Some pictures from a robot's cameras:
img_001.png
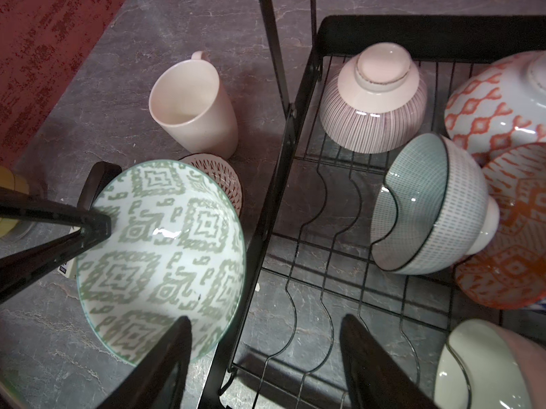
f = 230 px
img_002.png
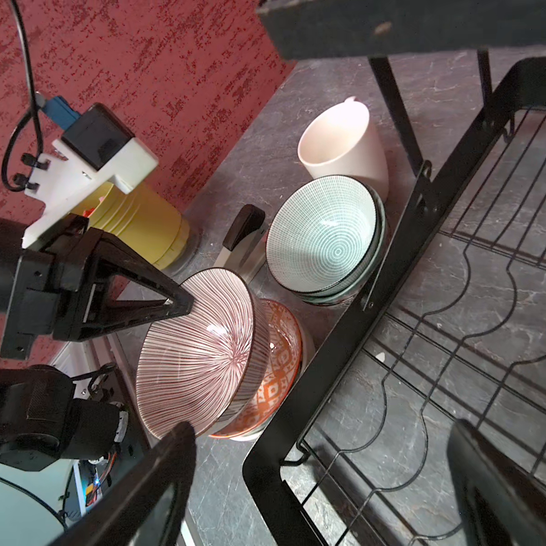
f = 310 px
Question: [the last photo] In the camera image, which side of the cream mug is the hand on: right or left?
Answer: left

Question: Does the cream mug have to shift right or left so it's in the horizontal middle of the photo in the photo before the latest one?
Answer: right

